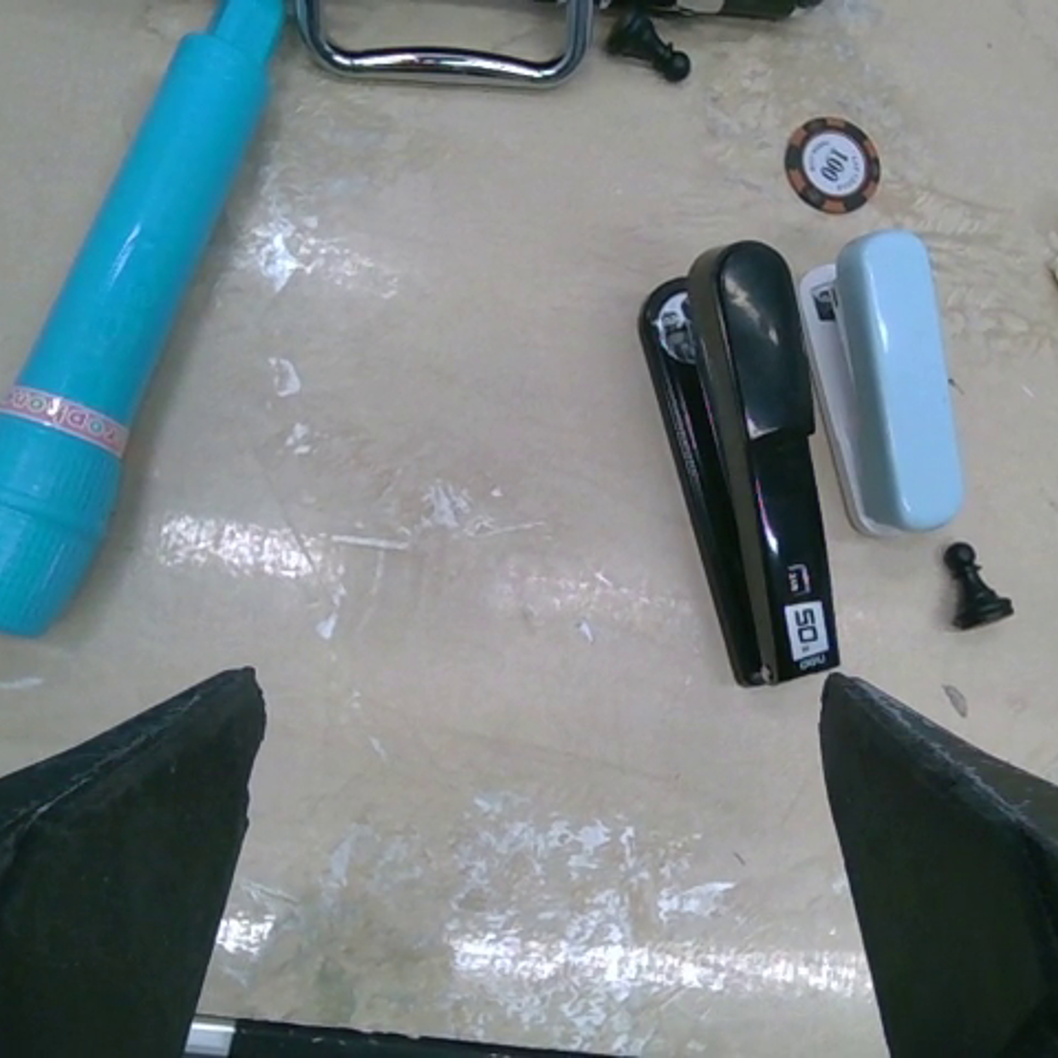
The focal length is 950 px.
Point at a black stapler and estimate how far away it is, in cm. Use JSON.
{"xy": [724, 336], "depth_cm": 29.2}
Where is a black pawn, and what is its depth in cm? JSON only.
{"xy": [984, 607], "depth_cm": 35.3}
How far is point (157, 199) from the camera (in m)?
0.297
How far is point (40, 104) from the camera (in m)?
0.323
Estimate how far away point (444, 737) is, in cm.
32.6
